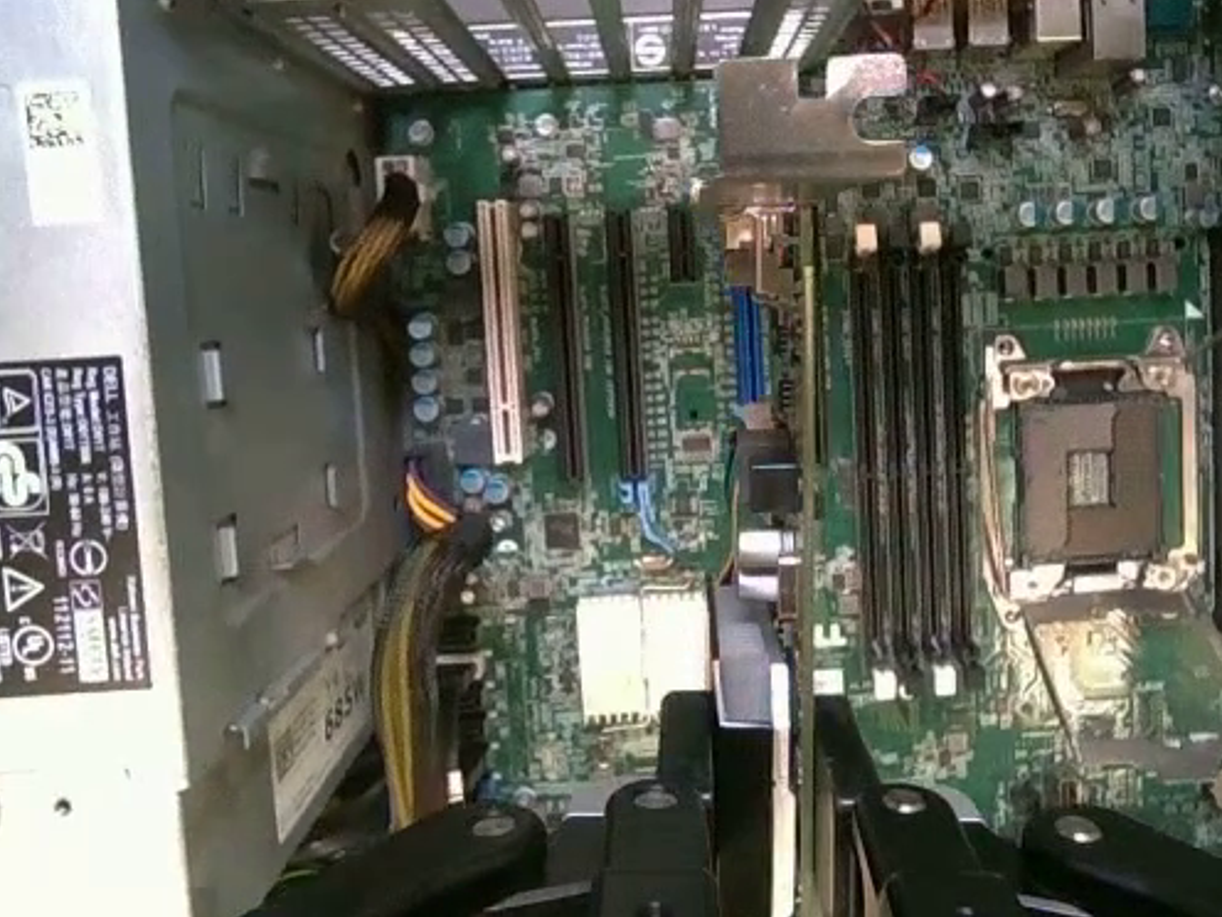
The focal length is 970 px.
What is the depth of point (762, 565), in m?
0.14
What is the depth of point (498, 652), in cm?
33.4
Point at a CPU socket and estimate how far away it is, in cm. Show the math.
Location: (1100, 509)
Endpoints: (1084, 362), (1095, 593)
Size in the image = √((1095 - 1084)² + (593 - 362)²) = 231 px
Physical size ≈ 7.9 cm
Distance from the camera = focal length · physical size / size in the image = 970 · 7.9 / 231 = 33.2 cm
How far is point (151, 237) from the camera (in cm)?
18.5
